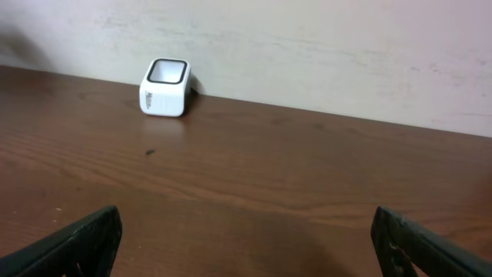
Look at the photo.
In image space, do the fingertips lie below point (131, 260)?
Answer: No.
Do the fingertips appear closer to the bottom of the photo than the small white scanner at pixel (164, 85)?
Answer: Yes.
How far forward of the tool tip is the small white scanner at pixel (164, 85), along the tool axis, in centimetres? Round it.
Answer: 41 centimeters.
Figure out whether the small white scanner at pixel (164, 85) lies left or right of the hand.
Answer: Left.
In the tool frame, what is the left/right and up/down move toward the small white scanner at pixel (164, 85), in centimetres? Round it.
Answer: Left by 16 centimeters, down by 4 centimeters.
